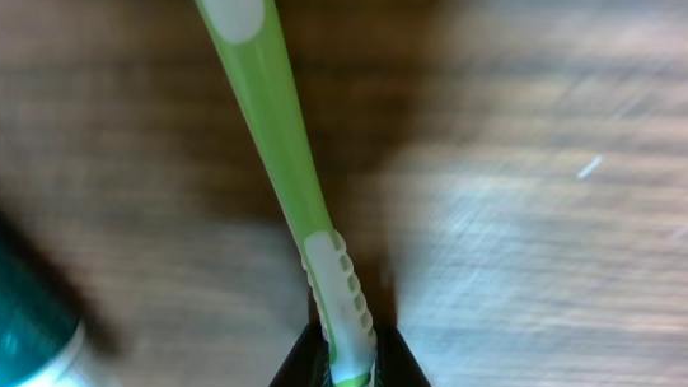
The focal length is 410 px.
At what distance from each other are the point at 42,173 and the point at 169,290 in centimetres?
3.5

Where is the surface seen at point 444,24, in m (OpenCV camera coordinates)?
(0.015, -0.025, 0.061)

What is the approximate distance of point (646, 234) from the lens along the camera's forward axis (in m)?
0.077

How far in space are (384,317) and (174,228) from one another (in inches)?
1.96

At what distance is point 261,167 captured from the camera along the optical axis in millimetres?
76

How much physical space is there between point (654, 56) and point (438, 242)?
0.152 ft

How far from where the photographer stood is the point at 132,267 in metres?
0.092

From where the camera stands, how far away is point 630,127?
67mm

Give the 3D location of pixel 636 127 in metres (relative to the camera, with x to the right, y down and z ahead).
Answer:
(0.048, -0.011, 0.067)

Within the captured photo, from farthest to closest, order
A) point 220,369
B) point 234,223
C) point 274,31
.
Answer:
point 220,369 → point 234,223 → point 274,31

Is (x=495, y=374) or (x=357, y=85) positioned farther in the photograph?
(x=495, y=374)

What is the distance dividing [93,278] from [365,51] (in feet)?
0.263

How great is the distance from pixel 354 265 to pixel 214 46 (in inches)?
1.94

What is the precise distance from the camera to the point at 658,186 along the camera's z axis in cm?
7.2

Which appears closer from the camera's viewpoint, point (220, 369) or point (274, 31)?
point (274, 31)

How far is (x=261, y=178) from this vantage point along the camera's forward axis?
0.078 metres

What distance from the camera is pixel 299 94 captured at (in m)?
0.069

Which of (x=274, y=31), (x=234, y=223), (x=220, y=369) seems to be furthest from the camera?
(x=220, y=369)

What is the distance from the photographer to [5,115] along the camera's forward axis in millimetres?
75

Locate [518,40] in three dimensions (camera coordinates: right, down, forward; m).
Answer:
(0.026, -0.023, 0.062)

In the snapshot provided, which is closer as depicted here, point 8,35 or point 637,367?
point 8,35

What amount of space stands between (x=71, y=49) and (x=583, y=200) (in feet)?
0.303

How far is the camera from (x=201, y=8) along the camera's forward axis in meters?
0.063
